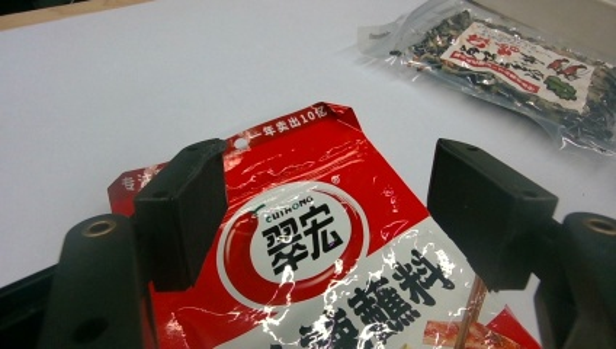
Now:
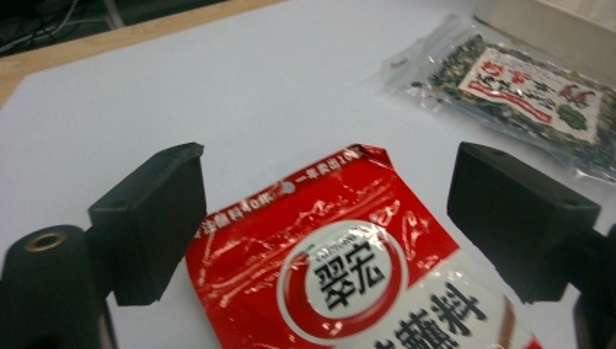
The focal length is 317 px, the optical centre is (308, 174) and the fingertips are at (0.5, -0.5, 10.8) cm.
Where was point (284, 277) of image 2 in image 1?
[225, 237]
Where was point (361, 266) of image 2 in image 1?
[316, 230]
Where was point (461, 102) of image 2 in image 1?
[442, 71]
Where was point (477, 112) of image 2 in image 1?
[459, 81]
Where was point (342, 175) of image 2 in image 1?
[302, 134]
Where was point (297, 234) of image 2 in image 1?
[246, 193]
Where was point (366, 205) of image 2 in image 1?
[329, 167]
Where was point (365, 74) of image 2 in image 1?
[343, 46]
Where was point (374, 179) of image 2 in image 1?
[339, 140]
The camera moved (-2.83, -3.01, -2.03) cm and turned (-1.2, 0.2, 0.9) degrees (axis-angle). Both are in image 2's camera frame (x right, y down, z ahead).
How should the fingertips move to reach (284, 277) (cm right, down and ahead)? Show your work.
In image 1: (225, 237)
Lens distortion: small
With the camera's turn undone = (225, 237) rotated by (1.2, -0.2, -0.9) degrees = (225, 231)
Parallax in x = 225 - 284 = -59 px
Pixels from centre = 225 - 308 = -83 px
Depth = (focal length * move right - pixels from centre * move ahead) / parallax = (317 * (-2.83) - (-83) * (-2.03)) / (-59) = (-897.11 - 168.49) / (-59) = -1065.6 / (-59) = 18.1 cm
Right of the camera = (x - centre x) * depth / focal length = (284 - 308) * 18.1 / 317 = -1.4 cm
Down from the camera = (y - centre y) * depth / focal length = (277 - 174) * 18.1 / 317 = 5.9 cm
From the fingertips = (right, down, depth) - fingertips = (-1.4, 5.9, 18.1) - (0.5, -0.5, 10.8) = (-1.9, 6.4, 7.3) cm
Between the fingers? no
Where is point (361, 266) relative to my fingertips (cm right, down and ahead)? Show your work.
In image 1: (316, 230)
Lens distortion: small
With the camera's turn undone = (316, 230) rotated by (1.2, -0.2, -0.9) degrees = (316, 223)
Parallax in x = 316 - 361 = -45 px
Pixels from centre = 316 - 308 = 8 px
Depth = (focal length * move right - pixels from centre * move ahead) / parallax = (317 * (-2.83) - 8 * (-2.03)) / (-45) = (-897.11 - (-16.24)) / (-45) = -880.87 / (-45) = 19.6 cm
Right of the camera = (x - centre x) * depth / focal length = (361 - 308) * 19.6 / 317 = 3.3 cm
Down from the camera = (y - centre y) * depth / focal length = (266 - 174) * 19.6 / 317 = 5.7 cm
From the fingertips = (right, down, depth) - fingertips = (3.3, 5.7, 19.6) - (0.5, -0.5, 10.8) = (2.8, 6.2, 8.8) cm
Between the fingers? no
